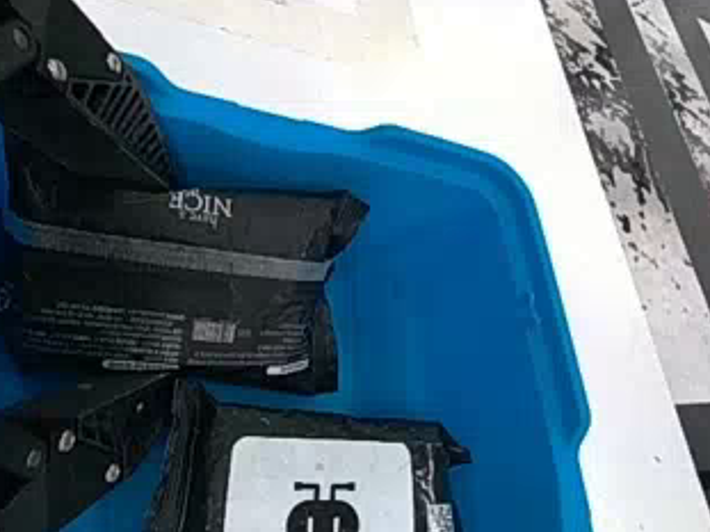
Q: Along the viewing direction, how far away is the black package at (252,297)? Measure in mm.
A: 181
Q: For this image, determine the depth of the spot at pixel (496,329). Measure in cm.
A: 21.2
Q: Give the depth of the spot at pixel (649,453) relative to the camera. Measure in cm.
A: 29.9
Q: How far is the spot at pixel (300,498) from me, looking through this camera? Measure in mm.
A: 165
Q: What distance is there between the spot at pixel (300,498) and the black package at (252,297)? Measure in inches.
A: 2.8
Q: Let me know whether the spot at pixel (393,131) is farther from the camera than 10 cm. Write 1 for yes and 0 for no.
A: 1
